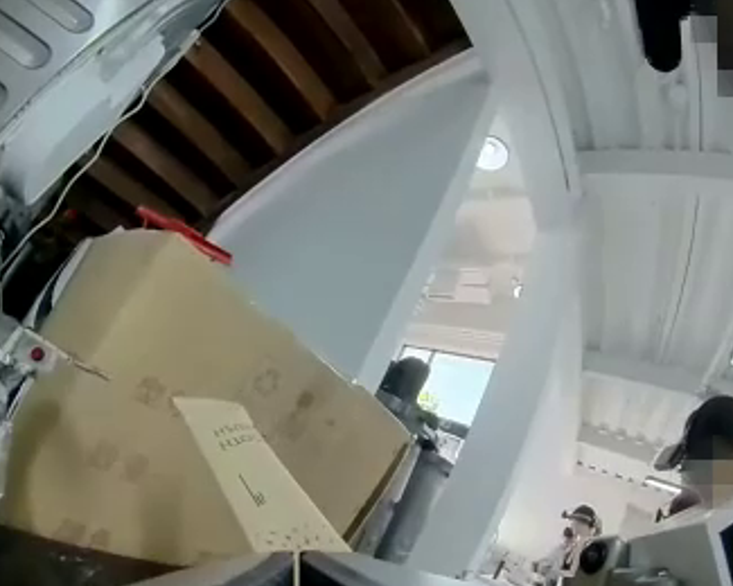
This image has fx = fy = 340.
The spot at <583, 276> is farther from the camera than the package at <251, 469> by 2.04 m.
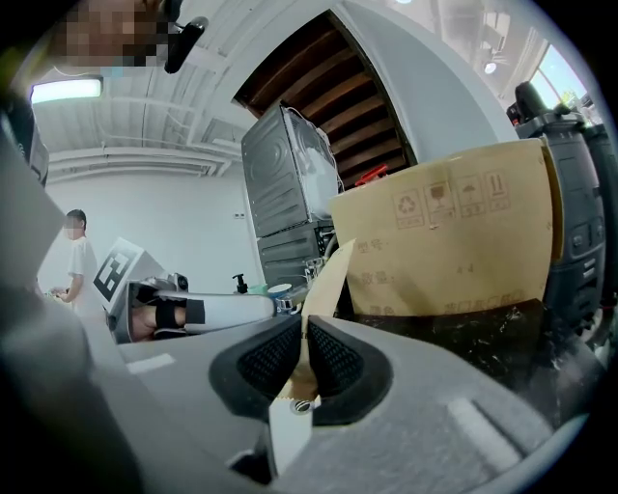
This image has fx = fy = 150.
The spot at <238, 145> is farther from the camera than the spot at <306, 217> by 1.00 m.
